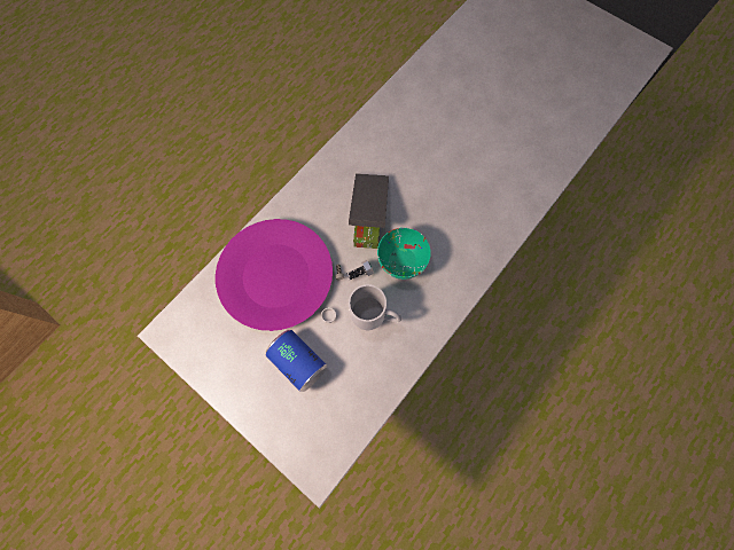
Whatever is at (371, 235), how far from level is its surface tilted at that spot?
1°.
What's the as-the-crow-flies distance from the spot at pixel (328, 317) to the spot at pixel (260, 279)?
18 centimeters.
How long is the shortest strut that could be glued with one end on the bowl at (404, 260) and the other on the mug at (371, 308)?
5 centimeters.
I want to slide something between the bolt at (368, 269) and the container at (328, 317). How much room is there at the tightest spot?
7 centimeters.
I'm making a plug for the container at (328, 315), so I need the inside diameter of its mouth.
3 centimeters.
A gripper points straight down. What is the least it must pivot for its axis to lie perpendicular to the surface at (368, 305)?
1°.
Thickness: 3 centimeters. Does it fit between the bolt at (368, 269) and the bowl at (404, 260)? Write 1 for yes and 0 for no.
0
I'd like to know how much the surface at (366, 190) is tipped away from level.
20°.
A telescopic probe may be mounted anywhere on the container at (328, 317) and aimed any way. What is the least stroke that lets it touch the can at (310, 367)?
6 centimeters.
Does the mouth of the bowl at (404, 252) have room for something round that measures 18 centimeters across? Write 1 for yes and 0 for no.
0
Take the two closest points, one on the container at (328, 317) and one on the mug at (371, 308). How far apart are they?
3 centimeters.
